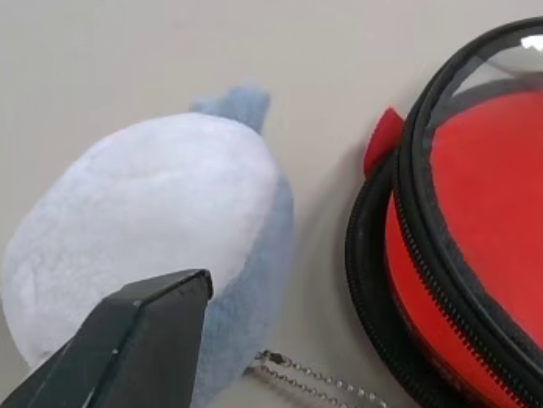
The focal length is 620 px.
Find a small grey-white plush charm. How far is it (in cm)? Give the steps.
Pixel: (173, 193)
Opposite edges: (41, 198), (287, 268)
Apparent size = √((287 - 41)² + (268 - 198)²) = 256 px
Actual size ≈ 6.0 cm
Distance = focal length · actual size / apparent size = 620 · 6.0 / 256 = 14.5 cm
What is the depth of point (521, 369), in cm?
12.9
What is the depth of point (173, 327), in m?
0.085
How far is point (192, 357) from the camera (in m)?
0.096
